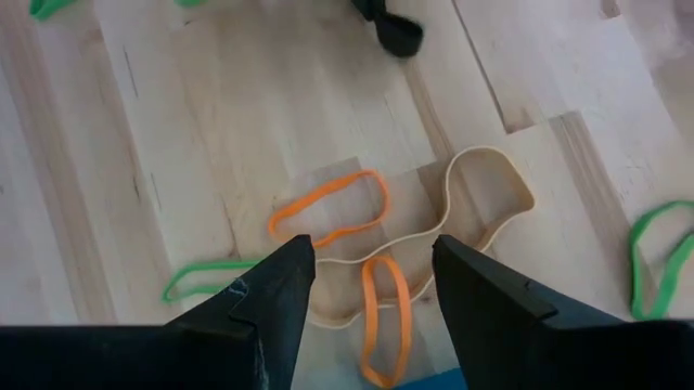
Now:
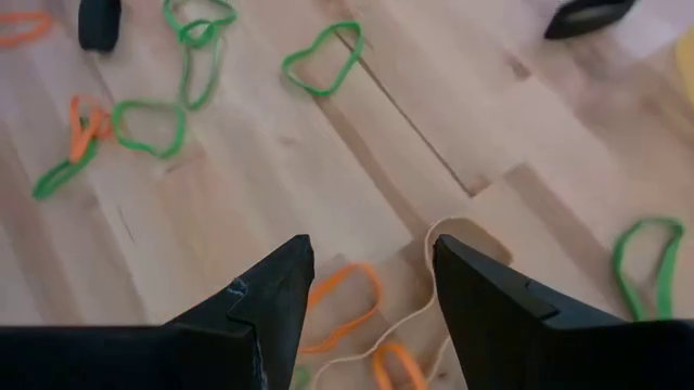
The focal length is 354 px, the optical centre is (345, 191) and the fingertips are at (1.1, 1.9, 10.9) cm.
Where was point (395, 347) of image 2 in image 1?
[388, 261]
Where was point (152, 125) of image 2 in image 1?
out of view
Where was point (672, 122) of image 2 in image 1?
out of view
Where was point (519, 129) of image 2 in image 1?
[584, 74]
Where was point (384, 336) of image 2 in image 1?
[380, 249]
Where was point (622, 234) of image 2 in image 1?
[650, 210]
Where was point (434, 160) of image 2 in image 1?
[480, 82]
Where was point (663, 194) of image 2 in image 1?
out of view
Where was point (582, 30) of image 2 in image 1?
out of view
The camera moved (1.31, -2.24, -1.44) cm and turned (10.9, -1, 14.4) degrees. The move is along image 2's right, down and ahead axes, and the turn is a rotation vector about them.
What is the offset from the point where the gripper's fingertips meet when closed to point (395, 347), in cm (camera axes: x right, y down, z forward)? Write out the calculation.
Same point in image 1: (388, 261)
Lens distortion: small
With the camera's turn undone = (388, 261) rotated by (-10.9, 1, -14.4) degrees = (423, 319)
Parallax in x = 423 − 395 = 28 px
Pixels from centre = 423 − 345 = 78 px
Depth = (focal length × move right − pixels from centre × move ahead) / parallax = (354 × 1.31 − 78 × (-1.44)) / 28 = (463.74 − (-112.32)) / 28 = 576.06 / 28 = 20.6 cm
Right of the camera = (x − centre x) × depth / focal length = (395 − 345) × 20.6 / 354 = 2.9 cm
Down from the camera = (y − centre y) × depth / focal length = (347 − 191) × 20.6 / 354 = 9.1 cm
From the fingertips = (right, down, depth) − fingertips = (2.9, 9.1, 20.6) − (1.1, 1.9, 10.9) = (1.8, 7.2, 9.7) cm
Between the fingers? no
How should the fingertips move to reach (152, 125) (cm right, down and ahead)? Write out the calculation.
Same point in image 1: out of view, so can't triangulate
Depth by eye ≈ 27.5 cm
Right of the camera ≈ -15.2 cm
Down from the camera ≈ -5.2 cm
From the fingertips = (right, down, depth) − fingertips = (-15.2, -5.2, 27.5) − (1.1, 1.9, 10.9) = (-16.3, -7.1, 16.6) cm
Between the fingers? no
